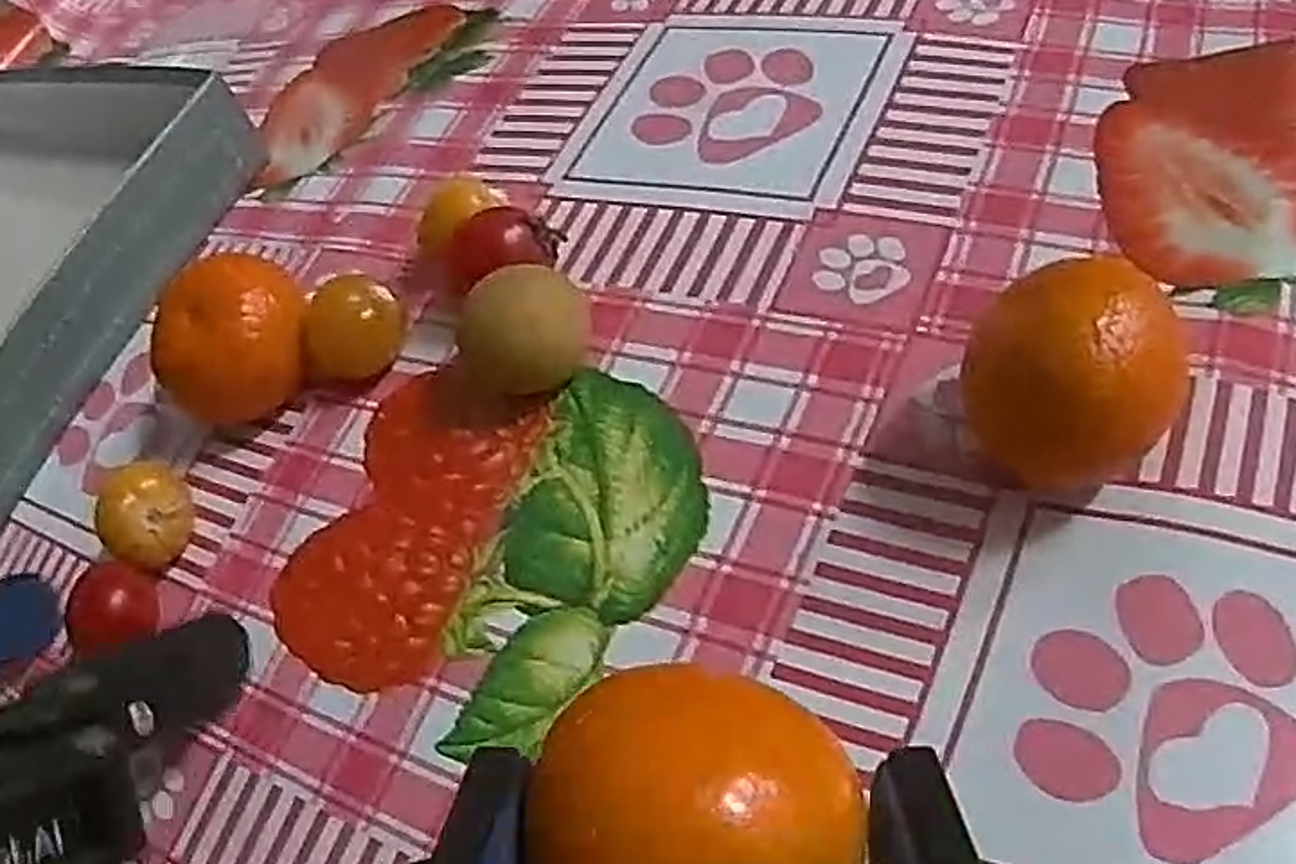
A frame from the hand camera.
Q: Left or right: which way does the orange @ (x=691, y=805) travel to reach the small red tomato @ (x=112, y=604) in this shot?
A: Left.
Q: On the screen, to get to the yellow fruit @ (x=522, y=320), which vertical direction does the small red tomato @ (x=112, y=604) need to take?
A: Up.
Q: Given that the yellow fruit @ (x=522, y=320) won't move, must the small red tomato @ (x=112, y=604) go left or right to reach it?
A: Right.
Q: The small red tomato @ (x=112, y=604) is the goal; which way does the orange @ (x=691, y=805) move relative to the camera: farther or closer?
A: Farther.
